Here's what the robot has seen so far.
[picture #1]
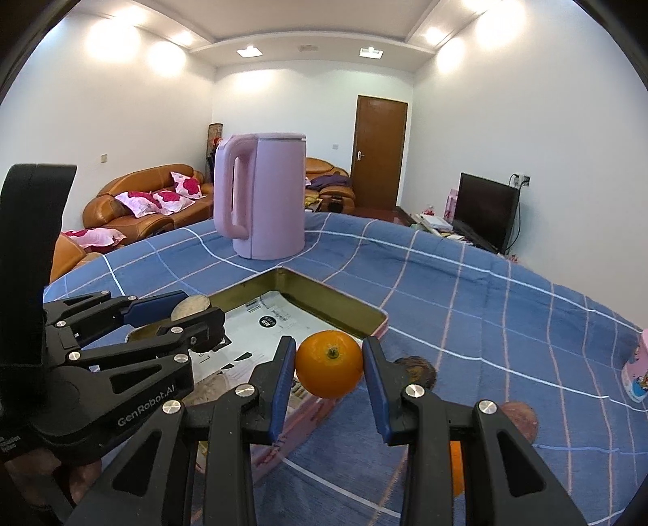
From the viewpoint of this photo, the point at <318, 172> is three hundred fifty-nine centimetres away.
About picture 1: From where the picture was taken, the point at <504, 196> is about one hundred twenty-three centimetres away.
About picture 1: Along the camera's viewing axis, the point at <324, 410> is seventeen centimetres out.
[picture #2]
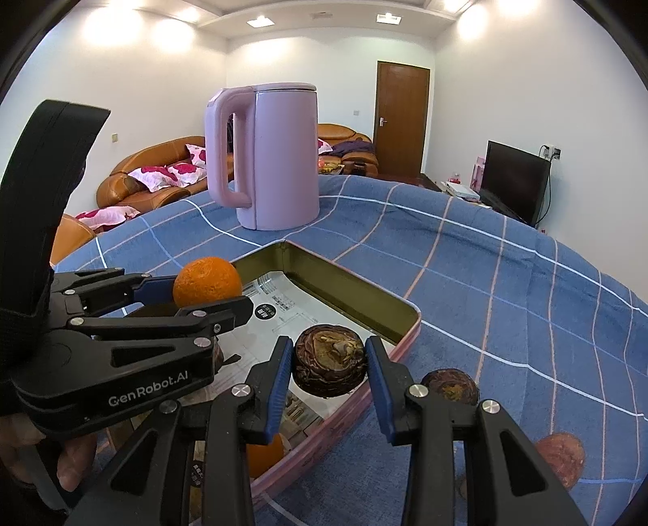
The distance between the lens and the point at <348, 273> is nineteen centimetres.
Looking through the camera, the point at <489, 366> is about seventeen centimetres away.
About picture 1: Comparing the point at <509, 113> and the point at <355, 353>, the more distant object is the point at <509, 113>.
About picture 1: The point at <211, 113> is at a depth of three hundred forty-one centimetres.
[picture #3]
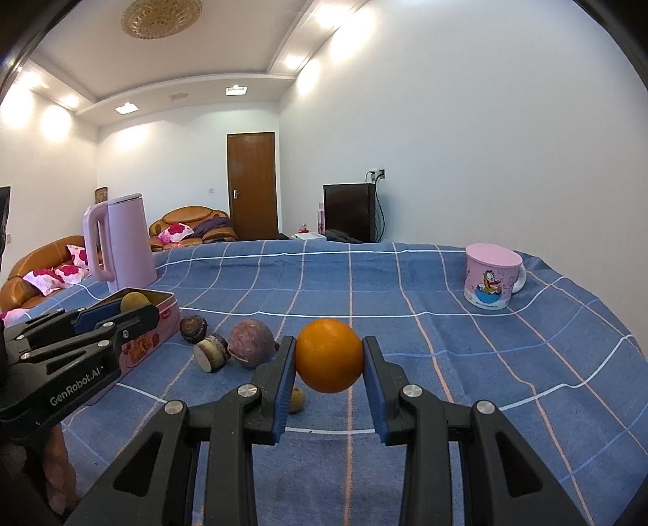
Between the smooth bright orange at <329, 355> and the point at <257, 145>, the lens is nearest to the smooth bright orange at <329, 355>.
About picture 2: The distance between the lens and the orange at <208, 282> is thirteen centimetres.
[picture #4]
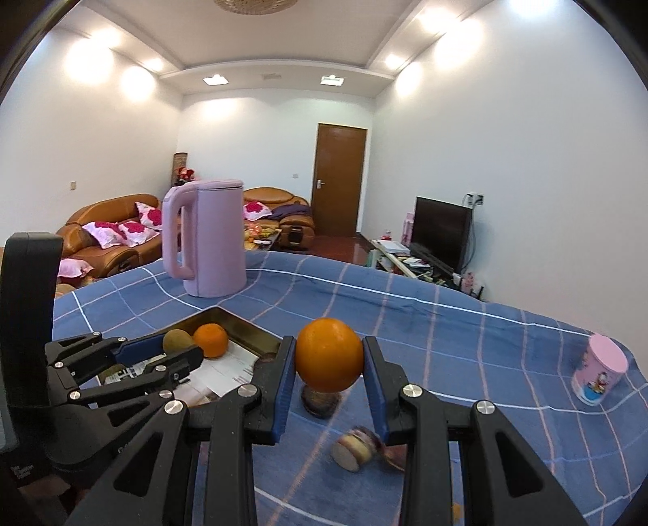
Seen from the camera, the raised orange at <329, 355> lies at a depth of ten centimetres.
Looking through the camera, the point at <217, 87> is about three hundred seventeen centimetres away.
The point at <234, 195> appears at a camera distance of forty-one centimetres.
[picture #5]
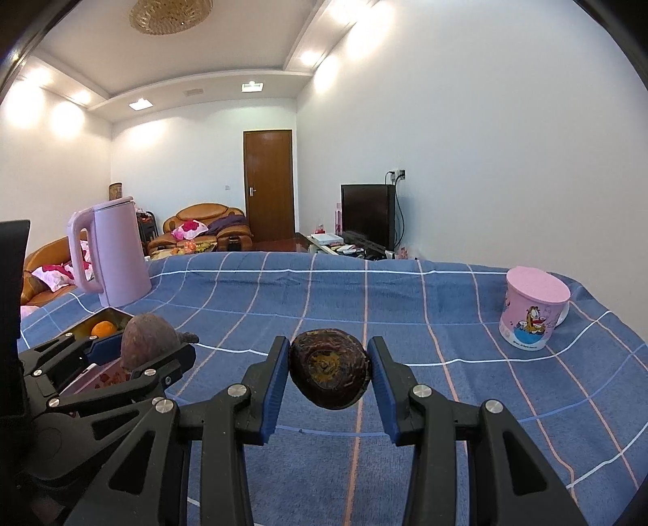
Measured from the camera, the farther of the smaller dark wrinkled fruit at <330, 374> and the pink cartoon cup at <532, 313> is the pink cartoon cup.
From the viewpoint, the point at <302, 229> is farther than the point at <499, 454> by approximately four hundred twenty-six centimetres.
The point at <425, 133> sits one hundred twenty-four centimetres from the camera.
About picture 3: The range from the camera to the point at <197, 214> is three hundred fifty centimetres.
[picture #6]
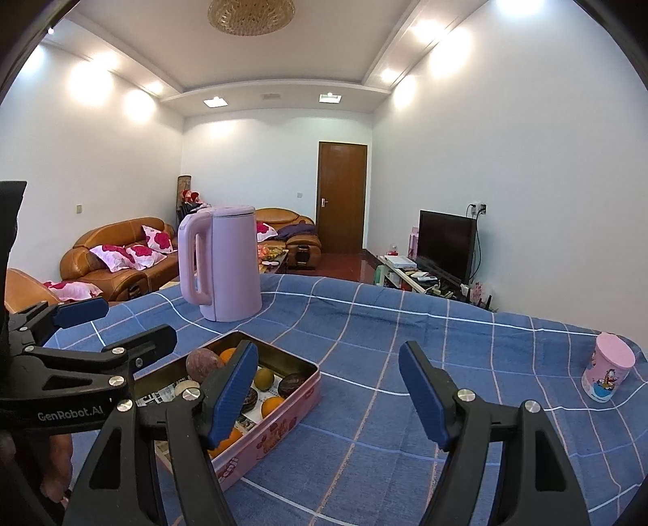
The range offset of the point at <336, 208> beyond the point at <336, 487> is four hundred sixteen centimetres.
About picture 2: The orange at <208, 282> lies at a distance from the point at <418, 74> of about four hundred fifty-seven centimetres.
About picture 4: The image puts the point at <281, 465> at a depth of seventeen centimetres.
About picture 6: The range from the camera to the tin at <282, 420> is twenty-one centimetres.
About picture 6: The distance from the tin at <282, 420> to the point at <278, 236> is three hundred forty-four centimetres.
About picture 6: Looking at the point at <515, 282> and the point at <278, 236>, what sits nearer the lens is the point at <515, 282>.
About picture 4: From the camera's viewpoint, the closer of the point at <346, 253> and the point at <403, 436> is the point at <403, 436>.
